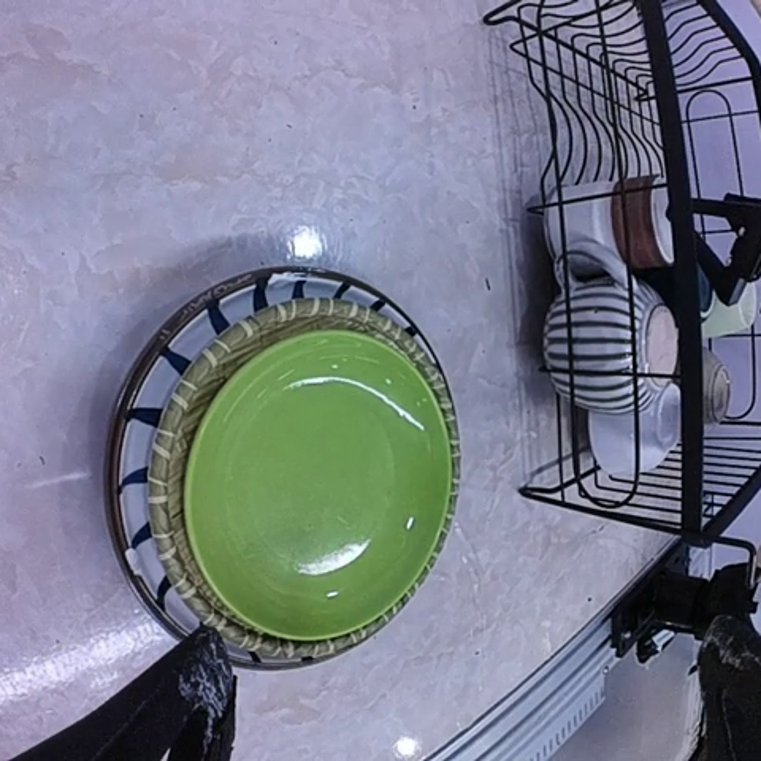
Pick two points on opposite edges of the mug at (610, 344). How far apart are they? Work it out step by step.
Physical span: about 9.1 cm
Opposite edges: (610, 281), (610, 413)
Span in the image = 413 - 281 = 132 px
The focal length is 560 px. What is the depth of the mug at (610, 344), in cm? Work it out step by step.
Distance from the camera = focal length * physical span / span in the image = 560 * 9.1 / 132 = 38.6 cm
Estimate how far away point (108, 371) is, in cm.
22.1
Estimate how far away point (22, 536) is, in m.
0.190
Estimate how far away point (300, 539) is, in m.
0.254
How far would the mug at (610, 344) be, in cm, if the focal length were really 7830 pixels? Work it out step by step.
Distance from the camera = focal length * physical span / span in the image = 7830 * 9.1 / 132 = 539.8 cm
